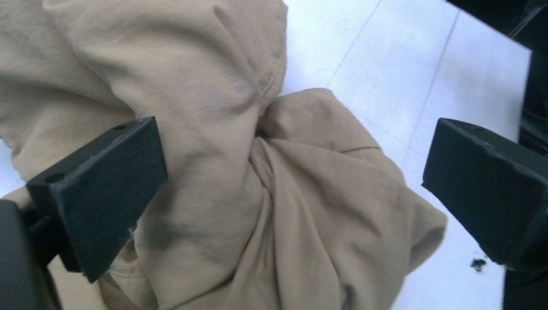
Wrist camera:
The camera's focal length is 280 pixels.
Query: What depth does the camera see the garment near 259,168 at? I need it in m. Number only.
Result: 0.132
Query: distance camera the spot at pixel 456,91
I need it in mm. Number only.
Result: 300
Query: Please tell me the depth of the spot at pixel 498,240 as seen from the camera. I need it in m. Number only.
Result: 0.068
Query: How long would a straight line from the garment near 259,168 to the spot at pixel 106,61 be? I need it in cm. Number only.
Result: 7.4
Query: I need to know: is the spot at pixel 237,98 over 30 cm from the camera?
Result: No
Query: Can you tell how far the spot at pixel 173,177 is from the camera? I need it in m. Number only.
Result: 0.100
